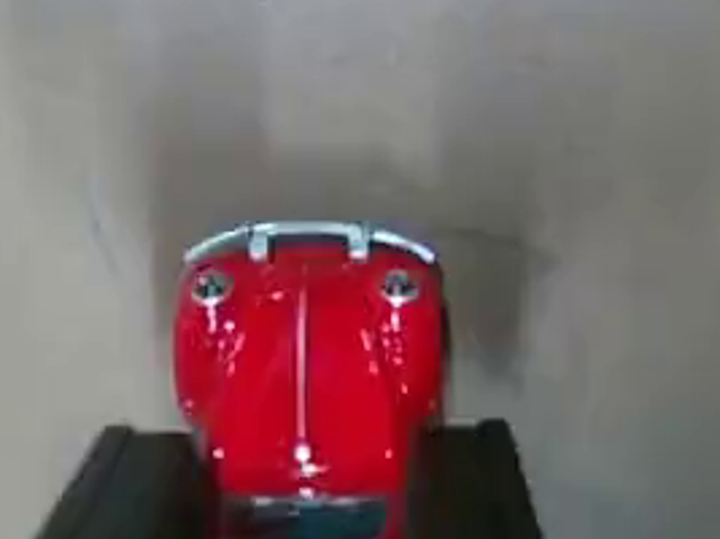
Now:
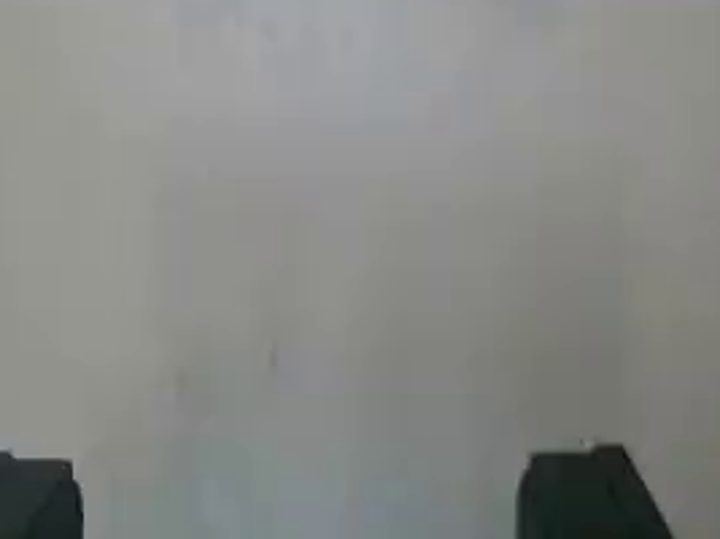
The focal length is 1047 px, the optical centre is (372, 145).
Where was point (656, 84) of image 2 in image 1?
out of view
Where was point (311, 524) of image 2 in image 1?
[19, 324]
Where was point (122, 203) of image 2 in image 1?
out of view
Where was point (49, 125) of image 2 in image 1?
out of view
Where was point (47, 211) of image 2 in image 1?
out of view
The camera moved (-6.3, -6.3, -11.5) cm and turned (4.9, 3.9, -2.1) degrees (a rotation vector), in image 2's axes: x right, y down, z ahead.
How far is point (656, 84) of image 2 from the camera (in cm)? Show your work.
Match in image 1: out of view, so can't triangulate
Depth by eye: about 29.8 cm
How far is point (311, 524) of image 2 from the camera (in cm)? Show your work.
Match in image 1: (19, 324)
Lens distortion: small
With the camera's turn undone = (19, 324) rotated by (-4.9, -3.9, 2.1) degrees = (-78, 409)
Disparity in x = -78 - 311 = -389 px
Pixels from centre = -78 - 372 = -450 px
Depth = (focal length * move right - pixels from centre * move ahead) / disparity = (1047 * (-6.3) - (-450) * (-11.5)) / (-389) = (-6596.1 - 5175) / (-389) = -11771.1 / (-389) = 30.3 cm
